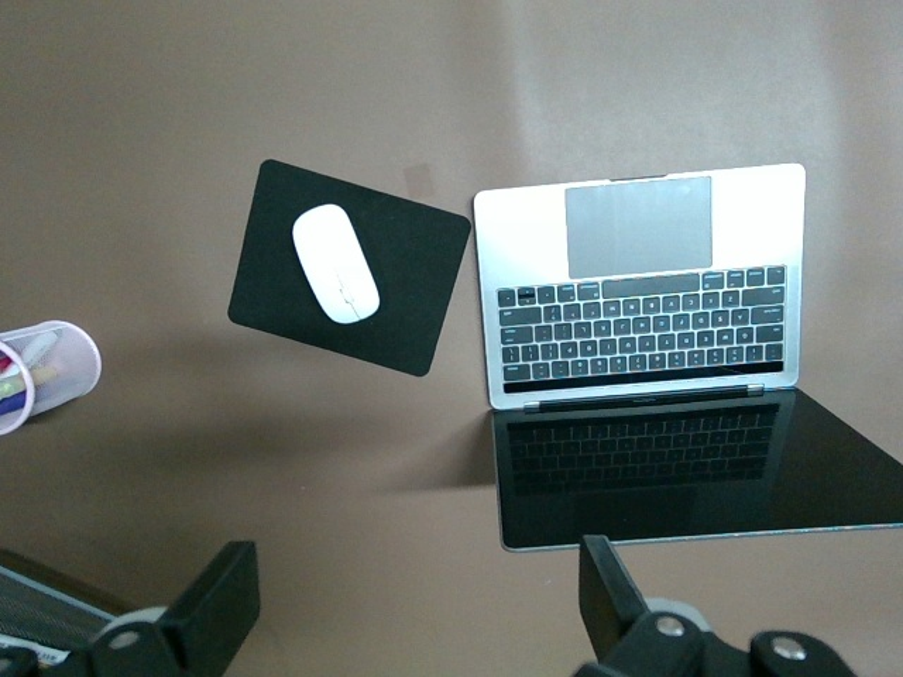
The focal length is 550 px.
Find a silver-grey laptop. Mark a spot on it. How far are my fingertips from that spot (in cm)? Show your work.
Where the fingertips would meet: pixel (421, 551), depth ≈ 16.4 cm
Silver-grey laptop: pixel (631, 288), depth ≈ 51.4 cm
Forward = object depth − fingertip depth = 51.4 − 16.4 = 35.0 cm
Right of the fingertips ≈ 17.5 cm
Down from the fingertips ≈ -11.5 cm
Total distance = √(forward² + right² + down²) = √(35.0² + 17.5² + (-11.5)²) = 40.8 cm
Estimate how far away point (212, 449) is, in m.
0.56
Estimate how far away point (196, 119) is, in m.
0.50
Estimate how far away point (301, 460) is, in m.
0.56
